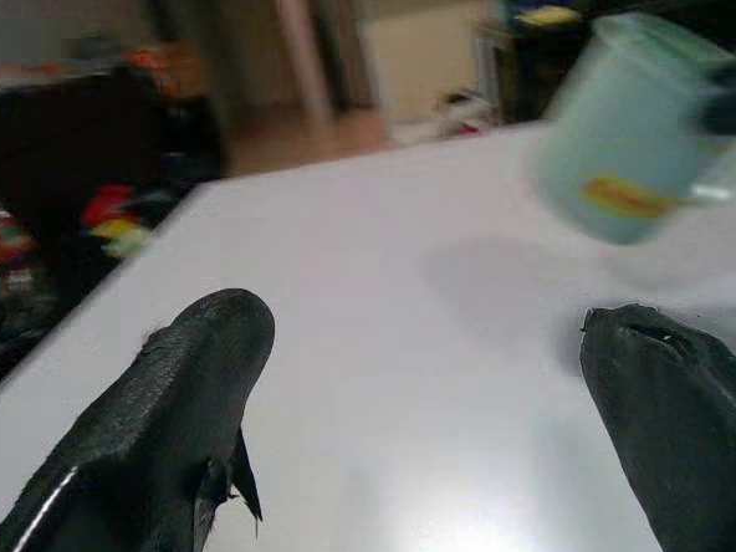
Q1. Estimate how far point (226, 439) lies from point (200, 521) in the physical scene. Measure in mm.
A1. Approximately 12 mm

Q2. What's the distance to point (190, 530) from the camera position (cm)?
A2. Approximately 7.0 cm

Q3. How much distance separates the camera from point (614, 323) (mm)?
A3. Approximately 88 mm

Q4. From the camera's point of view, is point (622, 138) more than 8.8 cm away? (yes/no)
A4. Yes

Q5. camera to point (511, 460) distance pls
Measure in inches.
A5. Approximately 8.7 in

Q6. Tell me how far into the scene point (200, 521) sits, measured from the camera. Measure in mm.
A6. Approximately 73 mm

